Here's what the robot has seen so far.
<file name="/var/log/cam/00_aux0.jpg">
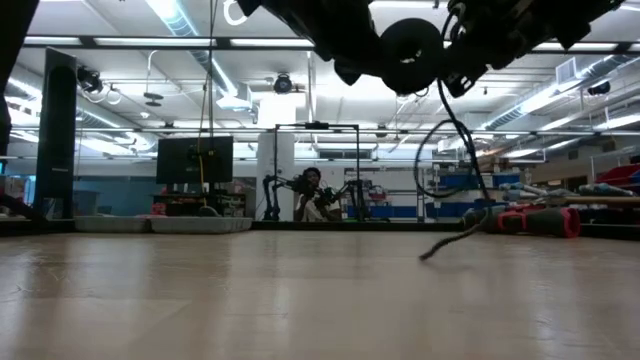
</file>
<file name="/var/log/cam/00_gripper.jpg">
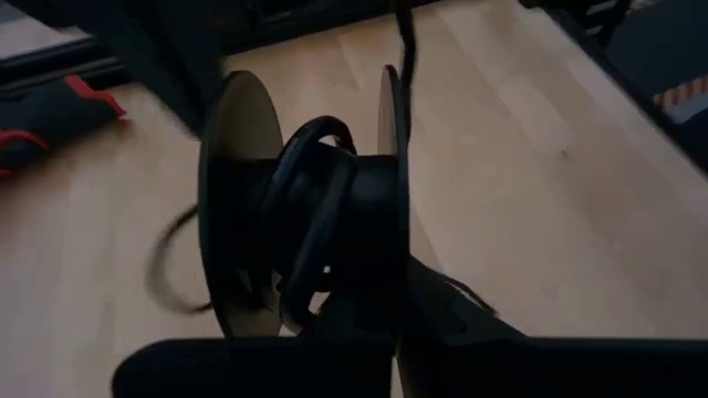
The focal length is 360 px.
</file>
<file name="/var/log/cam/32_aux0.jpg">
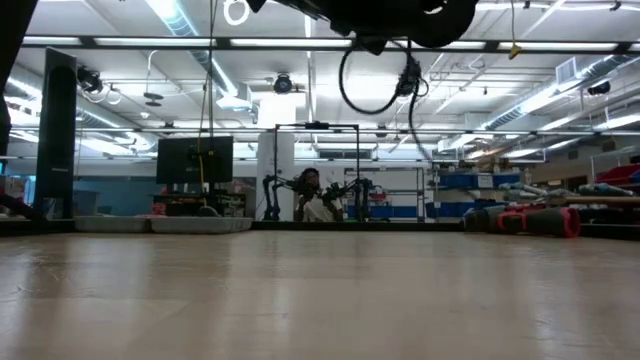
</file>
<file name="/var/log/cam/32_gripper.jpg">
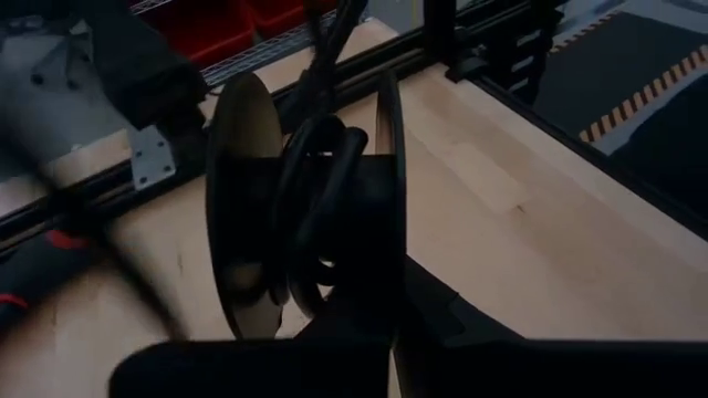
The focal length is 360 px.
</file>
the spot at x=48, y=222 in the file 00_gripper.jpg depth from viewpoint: 13.0 inches
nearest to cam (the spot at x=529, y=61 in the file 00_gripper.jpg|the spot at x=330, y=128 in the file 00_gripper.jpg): the spot at x=330, y=128 in the file 00_gripper.jpg
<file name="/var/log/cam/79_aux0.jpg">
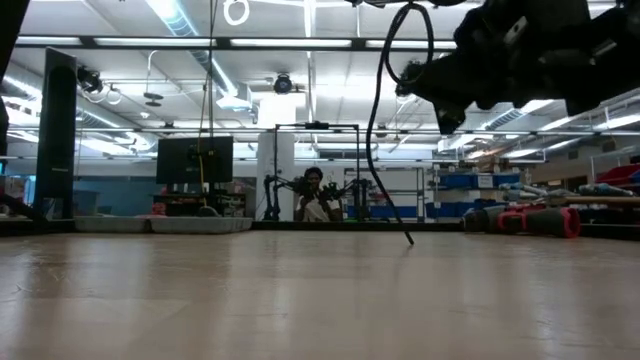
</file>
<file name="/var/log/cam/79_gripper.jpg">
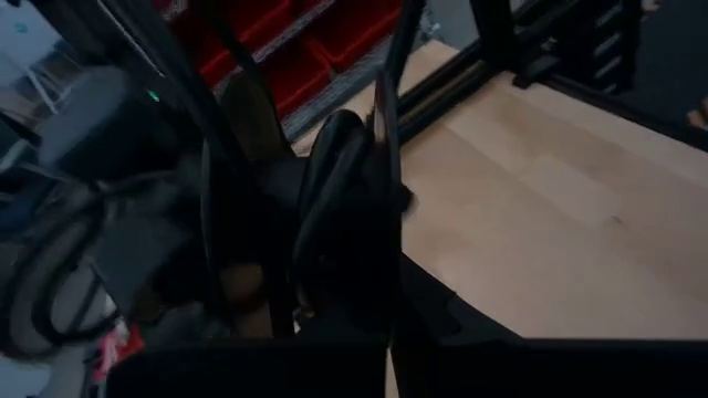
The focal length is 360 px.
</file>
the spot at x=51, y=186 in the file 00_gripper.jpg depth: 13.8 inches
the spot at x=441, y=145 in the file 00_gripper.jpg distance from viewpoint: 13.5 inches
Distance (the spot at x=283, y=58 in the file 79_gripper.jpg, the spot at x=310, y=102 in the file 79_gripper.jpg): 9.8 inches
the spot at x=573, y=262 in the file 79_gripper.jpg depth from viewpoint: 12.1 inches
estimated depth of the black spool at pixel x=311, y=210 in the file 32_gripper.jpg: 3.8 inches
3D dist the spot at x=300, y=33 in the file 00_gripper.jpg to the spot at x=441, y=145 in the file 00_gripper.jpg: 8.9 inches
